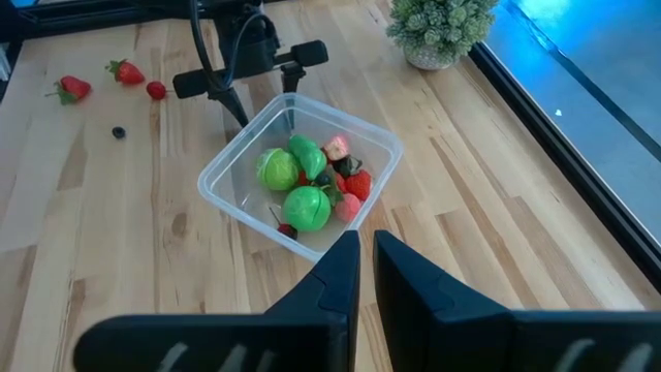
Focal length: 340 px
The distance between the camera and the point at (276,238) comes out to 34 centimetres.
The distance between the camera and the point at (1,279) comes out to 35 centimetres.
The distance between the camera and the point at (35,135) comes out to 47 centimetres.
The distance between the camera and the point at (391,223) comes out to 40 centimetres.
The distance between the camera and the point at (214,235) comes out to 39 centimetres.
The distance between the camera and the point at (31,200) comes out to 41 centimetres.
Measured from the camera, the point at (22,177) is 43 centimetres away.
